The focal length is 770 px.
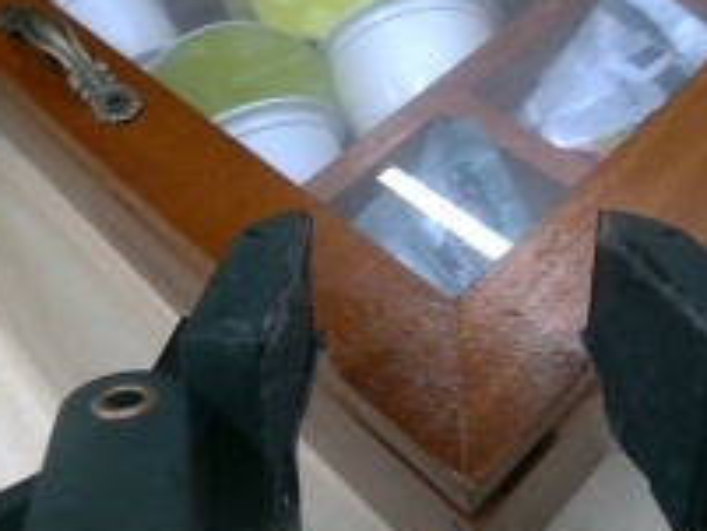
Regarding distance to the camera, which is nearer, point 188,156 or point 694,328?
point 694,328

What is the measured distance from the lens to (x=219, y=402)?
7.2cm

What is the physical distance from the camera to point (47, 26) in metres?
0.175

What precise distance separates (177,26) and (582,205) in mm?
118

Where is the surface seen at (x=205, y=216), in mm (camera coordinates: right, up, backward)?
(-26, 9, -135)

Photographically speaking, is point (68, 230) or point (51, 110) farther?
point (68, 230)

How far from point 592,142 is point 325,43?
2.84 inches

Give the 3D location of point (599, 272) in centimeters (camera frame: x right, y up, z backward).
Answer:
(2.9, -0.1, -9.0)

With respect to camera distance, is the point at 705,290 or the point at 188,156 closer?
the point at 705,290

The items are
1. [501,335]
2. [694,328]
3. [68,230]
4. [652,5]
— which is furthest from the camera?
[68,230]

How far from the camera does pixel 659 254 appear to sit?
3.22 inches

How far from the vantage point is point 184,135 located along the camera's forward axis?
0.155 metres

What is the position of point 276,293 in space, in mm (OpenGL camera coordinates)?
(-8, -3, -79)

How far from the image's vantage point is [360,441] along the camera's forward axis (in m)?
0.121

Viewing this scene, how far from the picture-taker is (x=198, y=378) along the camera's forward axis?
0.072m

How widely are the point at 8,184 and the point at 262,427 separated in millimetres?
195

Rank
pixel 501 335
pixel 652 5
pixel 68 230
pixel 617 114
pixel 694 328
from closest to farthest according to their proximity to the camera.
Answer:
1. pixel 694 328
2. pixel 501 335
3. pixel 617 114
4. pixel 652 5
5. pixel 68 230

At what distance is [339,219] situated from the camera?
128 millimetres

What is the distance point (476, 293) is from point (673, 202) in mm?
37

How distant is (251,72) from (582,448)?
10.9cm

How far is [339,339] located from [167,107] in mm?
81

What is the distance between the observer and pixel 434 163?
0.145m

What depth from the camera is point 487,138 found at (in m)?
0.150
